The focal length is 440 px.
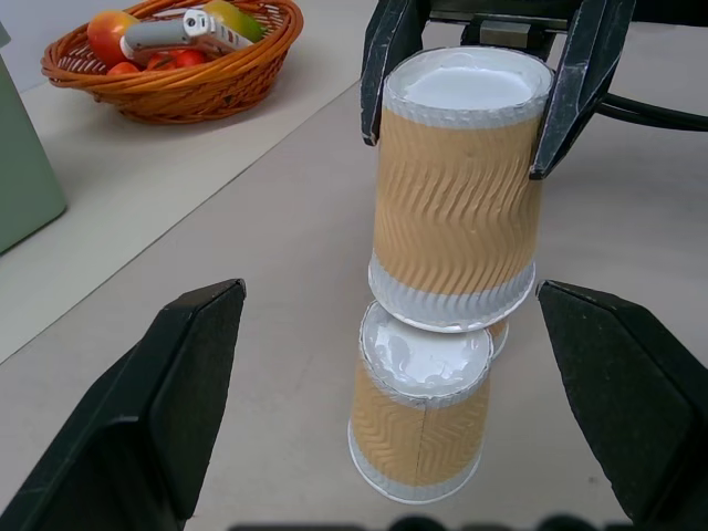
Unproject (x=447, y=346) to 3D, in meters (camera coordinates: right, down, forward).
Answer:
(0.033, 0.028, 0.154)

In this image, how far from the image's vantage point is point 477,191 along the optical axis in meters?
0.12

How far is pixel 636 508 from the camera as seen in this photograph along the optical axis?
0.07 meters

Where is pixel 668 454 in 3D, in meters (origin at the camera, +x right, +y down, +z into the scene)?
(0.046, 0.027, 0.062)

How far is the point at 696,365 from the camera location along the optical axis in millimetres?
63

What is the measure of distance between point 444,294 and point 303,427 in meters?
0.12

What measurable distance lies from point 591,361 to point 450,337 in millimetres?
75

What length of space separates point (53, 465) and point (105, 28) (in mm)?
584

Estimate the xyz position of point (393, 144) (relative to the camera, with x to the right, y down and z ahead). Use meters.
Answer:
(0.011, -0.036, 0.126)

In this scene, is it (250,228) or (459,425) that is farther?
(250,228)

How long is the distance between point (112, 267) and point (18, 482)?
0.15 metres

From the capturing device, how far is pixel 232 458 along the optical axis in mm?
219

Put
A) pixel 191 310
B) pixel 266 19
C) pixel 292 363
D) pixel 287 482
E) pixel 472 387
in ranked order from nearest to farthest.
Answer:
pixel 191 310 < pixel 472 387 < pixel 287 482 < pixel 292 363 < pixel 266 19

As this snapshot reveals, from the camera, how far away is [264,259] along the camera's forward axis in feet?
1.03

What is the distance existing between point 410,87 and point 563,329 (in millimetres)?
79

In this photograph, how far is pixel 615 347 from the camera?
0.07m

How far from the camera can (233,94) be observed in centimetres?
44.4

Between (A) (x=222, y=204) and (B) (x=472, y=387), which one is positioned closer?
(B) (x=472, y=387)

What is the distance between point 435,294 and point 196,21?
43.4 cm

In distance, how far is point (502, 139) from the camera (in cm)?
11.4

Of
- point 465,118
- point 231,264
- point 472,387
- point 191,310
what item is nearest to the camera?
point 191,310

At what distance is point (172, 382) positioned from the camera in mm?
63

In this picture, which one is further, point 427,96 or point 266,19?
point 266,19
